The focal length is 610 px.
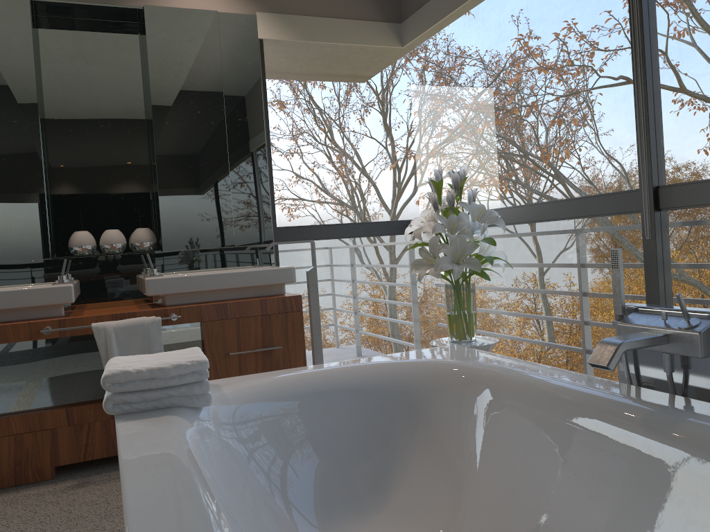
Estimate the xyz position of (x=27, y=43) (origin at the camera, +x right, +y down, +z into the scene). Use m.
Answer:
(-1.65, -1.09, 3.09)

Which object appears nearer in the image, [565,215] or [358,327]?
[565,215]

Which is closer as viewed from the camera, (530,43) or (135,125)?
(135,125)

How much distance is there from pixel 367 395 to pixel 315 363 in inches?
49.3

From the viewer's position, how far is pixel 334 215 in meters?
6.28

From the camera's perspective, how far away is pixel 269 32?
359cm

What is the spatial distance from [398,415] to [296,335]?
1.11m

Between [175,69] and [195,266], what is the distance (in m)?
1.08

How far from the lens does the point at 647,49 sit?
2.27 m

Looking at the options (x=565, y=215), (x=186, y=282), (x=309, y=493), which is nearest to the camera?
(x=309, y=493)

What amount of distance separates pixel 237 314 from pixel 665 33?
125 inches

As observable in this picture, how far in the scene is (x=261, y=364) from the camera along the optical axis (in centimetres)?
308

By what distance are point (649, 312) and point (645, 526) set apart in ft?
1.89

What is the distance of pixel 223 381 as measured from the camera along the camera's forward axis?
6.98 ft

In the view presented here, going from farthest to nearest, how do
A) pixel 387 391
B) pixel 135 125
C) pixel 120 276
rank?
pixel 135 125 → pixel 120 276 → pixel 387 391

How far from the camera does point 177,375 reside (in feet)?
5.93

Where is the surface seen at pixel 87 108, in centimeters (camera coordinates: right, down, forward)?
(-149, -84, 341)

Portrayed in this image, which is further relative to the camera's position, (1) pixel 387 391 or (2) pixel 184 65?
(2) pixel 184 65

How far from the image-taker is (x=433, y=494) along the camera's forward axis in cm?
197

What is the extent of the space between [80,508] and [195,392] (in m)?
0.99

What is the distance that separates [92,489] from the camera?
8.44 ft

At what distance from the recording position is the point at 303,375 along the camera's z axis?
2.17 m

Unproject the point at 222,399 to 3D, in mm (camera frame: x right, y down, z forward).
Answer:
(-422, 444, 1955)
